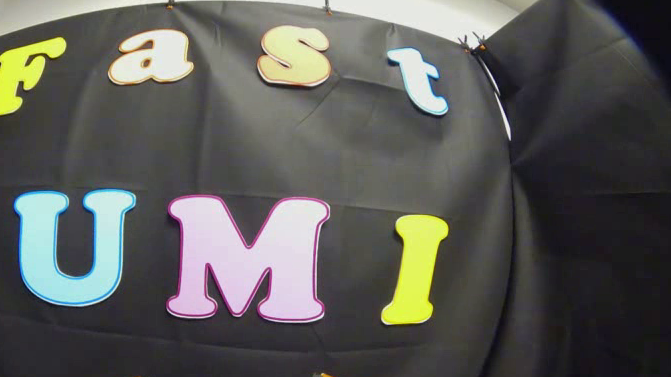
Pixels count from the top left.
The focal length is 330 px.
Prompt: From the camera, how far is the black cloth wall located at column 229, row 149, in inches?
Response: 28.5

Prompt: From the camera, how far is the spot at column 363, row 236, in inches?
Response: 29.9

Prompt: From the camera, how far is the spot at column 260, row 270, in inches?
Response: 26.1

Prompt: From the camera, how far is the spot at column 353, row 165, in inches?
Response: 31.7

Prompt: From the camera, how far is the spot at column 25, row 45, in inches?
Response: 25.1

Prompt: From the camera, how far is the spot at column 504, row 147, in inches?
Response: 40.2

